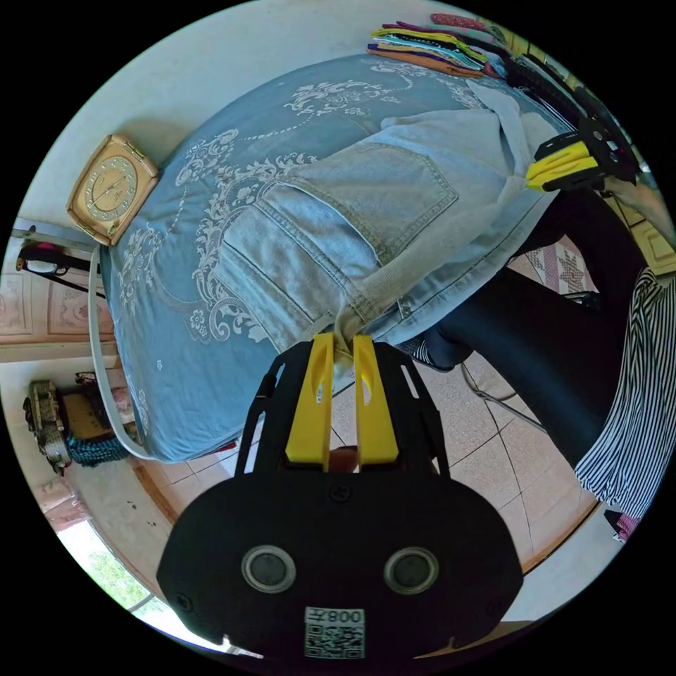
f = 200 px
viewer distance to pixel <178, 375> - 39.0 cm.
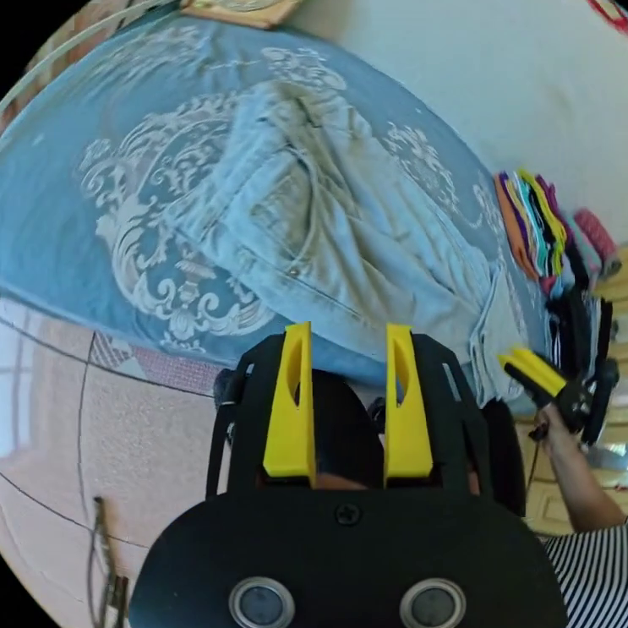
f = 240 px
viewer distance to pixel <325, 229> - 30.8 cm.
